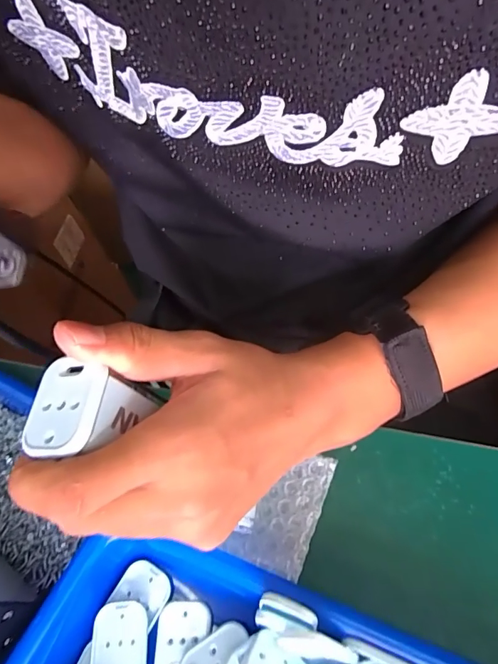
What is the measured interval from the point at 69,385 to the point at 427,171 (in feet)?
0.589

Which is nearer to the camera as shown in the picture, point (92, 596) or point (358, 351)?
point (358, 351)

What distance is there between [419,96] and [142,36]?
11.1 centimetres

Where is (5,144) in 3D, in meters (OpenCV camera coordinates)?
(-0.138, -0.106, 0.256)

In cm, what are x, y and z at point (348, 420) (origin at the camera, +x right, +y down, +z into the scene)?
(5.1, 4.5, 22.3)

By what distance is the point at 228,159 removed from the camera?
0.732 feet

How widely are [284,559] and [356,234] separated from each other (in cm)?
19.4

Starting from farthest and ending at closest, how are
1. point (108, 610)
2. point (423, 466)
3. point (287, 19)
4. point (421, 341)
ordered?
point (423, 466) > point (108, 610) > point (421, 341) > point (287, 19)

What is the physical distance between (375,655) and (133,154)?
11.69 inches

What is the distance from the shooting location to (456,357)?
0.230 meters

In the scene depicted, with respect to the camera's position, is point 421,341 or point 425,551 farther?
point 425,551

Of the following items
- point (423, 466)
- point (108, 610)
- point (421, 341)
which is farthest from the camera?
point (423, 466)

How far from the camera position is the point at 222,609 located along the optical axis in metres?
0.246

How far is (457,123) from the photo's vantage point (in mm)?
176

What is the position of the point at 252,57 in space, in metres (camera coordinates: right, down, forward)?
(0.002, -0.099, 0.160)

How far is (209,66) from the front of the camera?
172 mm

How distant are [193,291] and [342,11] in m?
0.231

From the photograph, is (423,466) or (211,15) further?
(423,466)

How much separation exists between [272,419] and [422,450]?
0.141m

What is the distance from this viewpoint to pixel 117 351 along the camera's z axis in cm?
17.0

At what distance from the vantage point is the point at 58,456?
0.520ft

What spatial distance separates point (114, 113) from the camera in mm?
241

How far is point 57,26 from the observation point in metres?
0.206
